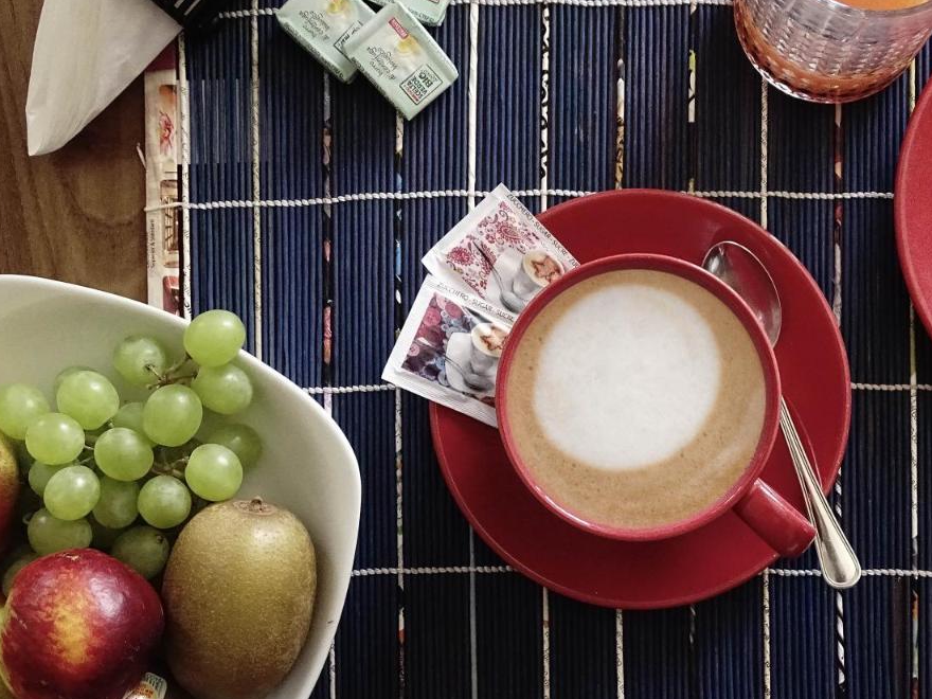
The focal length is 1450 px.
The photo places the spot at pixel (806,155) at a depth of 56.0 centimeters.
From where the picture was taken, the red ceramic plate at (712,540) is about 52.7 centimeters away.
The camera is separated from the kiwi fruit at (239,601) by 46.4 centimeters.
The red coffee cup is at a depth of 48.2 centimeters.
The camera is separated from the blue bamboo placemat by 55.8 centimeters.
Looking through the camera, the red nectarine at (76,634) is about 45.3 centimeters away.
